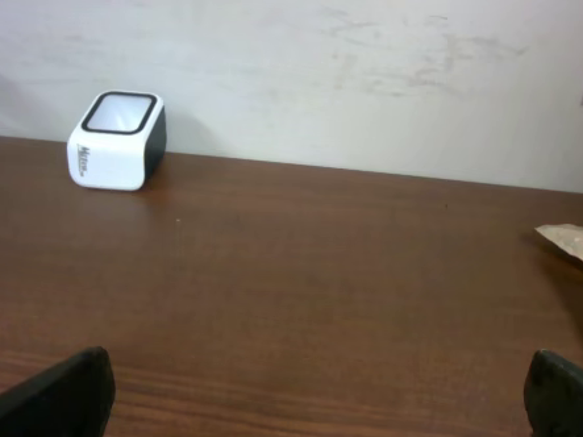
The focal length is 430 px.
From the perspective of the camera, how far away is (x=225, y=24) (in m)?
0.56

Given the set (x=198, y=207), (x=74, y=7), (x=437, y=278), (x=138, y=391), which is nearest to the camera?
(x=138, y=391)

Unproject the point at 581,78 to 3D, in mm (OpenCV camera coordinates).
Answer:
(376, -182, 526)

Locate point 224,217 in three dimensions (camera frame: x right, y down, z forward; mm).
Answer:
(-74, -1, 487)

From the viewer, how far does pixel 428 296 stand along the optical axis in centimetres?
38.4

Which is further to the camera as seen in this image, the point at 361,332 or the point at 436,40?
the point at 436,40

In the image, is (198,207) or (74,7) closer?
(198,207)

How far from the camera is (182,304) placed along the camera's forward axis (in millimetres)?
362

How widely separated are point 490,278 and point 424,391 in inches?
6.57

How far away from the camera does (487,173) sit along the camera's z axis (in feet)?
1.99

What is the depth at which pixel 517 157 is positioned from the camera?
1.931 ft

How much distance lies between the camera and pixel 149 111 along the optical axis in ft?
1.81

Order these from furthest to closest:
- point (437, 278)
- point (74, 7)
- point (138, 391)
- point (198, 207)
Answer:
point (74, 7) > point (198, 207) > point (437, 278) > point (138, 391)

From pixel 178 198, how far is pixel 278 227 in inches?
5.28

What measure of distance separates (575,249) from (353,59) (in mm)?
350

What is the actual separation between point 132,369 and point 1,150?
473 millimetres

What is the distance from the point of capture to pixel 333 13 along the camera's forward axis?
53.7 centimetres

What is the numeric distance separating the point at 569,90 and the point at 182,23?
0.52 meters

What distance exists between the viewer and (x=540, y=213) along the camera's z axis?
20.97 inches

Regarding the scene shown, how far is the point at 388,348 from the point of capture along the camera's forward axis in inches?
12.95

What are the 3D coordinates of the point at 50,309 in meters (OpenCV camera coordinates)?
(-0.191, 0.073, 0.351)

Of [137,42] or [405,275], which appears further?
[137,42]

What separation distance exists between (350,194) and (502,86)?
0.814 feet
